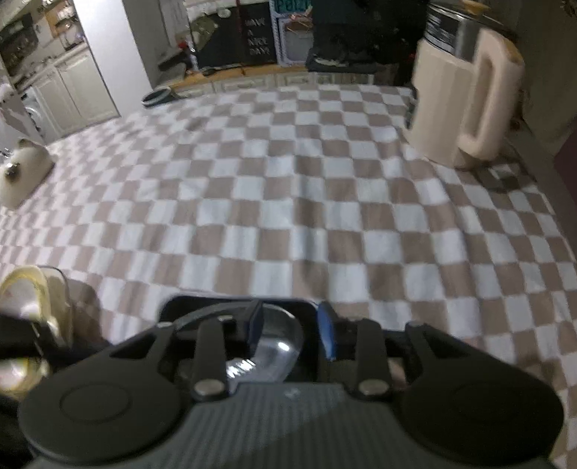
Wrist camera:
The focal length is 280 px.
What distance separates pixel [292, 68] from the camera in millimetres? 1731 millimetres.
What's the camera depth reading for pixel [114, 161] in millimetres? 426 millimetres.
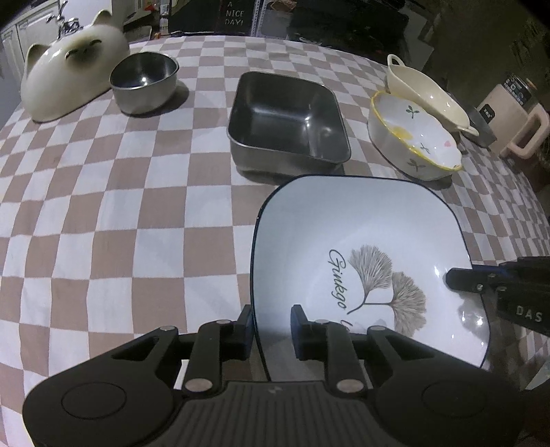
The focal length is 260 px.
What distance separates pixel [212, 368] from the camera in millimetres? 67 millimetres.
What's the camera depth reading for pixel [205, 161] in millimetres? 223 millimetres.
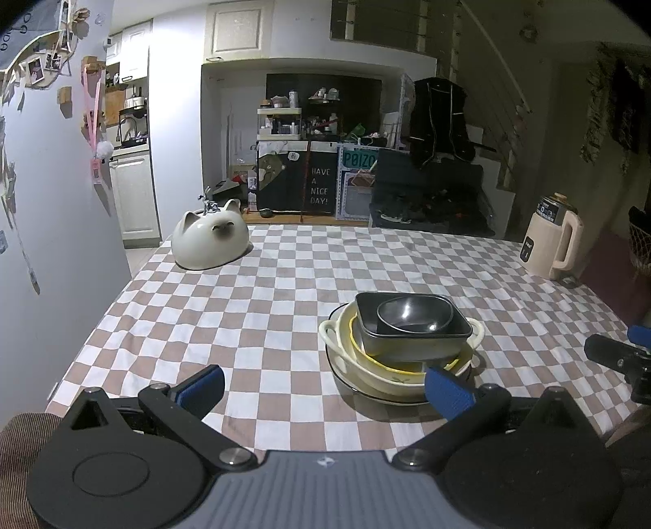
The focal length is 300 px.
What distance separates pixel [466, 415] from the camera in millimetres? 75 millimetres.
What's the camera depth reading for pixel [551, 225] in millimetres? 615 millimetres.
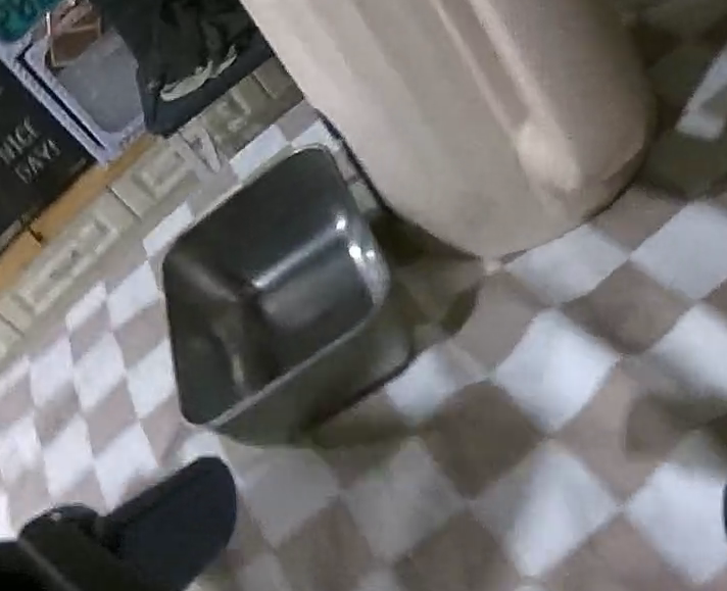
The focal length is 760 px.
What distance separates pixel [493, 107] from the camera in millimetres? 283 millimetres.
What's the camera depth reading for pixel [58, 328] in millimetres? 505 millimetres.
